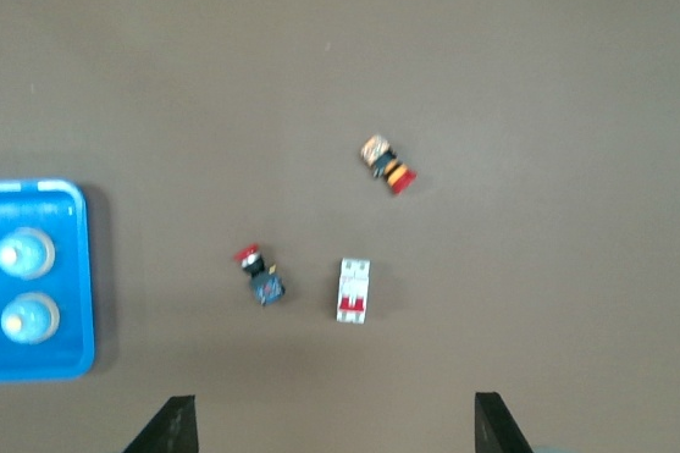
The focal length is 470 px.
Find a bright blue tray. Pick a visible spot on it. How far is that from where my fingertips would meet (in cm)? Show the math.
Where the fingertips would meet: at (335, 402), depth ≈ 16.4 cm
Bright blue tray: at (50, 206), depth ≈ 63.9 cm
Ahead = object depth - fingertip depth = 63.9 - 16.4 = 47.5 cm
Right of the fingertips ≈ -42.0 cm
Down from the fingertips ≈ -9.1 cm
Straight-line distance = √(ahead² + right² + down²) = √(47.5² + (-42.0)² + (-9.1)²) = 64.1 cm
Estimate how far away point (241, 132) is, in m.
0.639
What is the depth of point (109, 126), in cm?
63.7
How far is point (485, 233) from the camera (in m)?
0.647
